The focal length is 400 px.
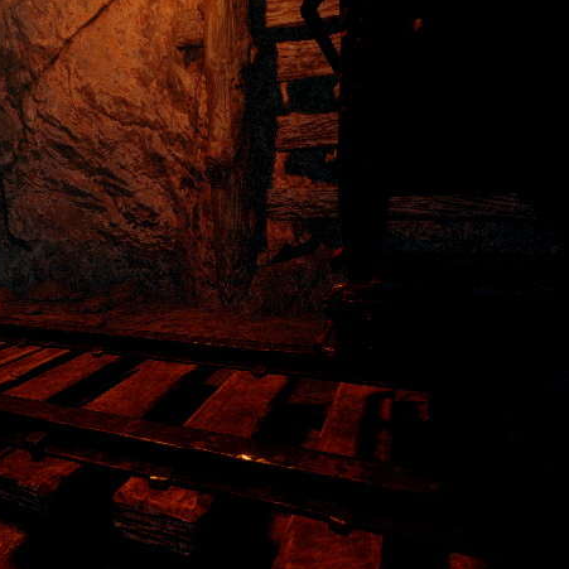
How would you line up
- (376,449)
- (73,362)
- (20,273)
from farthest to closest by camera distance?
(20,273), (73,362), (376,449)

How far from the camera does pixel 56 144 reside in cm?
418

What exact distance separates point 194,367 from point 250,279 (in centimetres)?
167

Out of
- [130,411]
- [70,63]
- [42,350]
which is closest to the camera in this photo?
[130,411]

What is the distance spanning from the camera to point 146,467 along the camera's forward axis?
0.99m

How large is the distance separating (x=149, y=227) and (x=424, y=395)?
10.9 ft

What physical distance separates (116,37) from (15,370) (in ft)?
11.2

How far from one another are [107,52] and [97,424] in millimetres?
3930

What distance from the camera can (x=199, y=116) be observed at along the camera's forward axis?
139 inches

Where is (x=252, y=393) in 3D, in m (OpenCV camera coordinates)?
(-0.12, 0.40, 1.45)

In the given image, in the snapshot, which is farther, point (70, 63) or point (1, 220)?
point (1, 220)

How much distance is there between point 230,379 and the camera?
157cm

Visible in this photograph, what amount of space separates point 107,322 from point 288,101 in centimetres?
233

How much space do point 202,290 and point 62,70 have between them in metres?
2.56

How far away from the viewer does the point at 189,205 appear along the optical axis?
12.7 ft

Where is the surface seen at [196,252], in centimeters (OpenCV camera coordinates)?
(-82, -28, 367)

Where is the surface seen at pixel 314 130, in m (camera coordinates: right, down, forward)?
(0.21, -1.15, 3.20)

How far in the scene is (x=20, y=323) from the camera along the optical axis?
2.03 meters

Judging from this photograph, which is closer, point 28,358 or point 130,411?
point 130,411

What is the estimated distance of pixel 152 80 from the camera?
3.83 metres

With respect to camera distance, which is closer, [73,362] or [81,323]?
[73,362]

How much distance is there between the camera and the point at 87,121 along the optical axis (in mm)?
4015

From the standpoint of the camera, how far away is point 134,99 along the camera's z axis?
3.92 metres
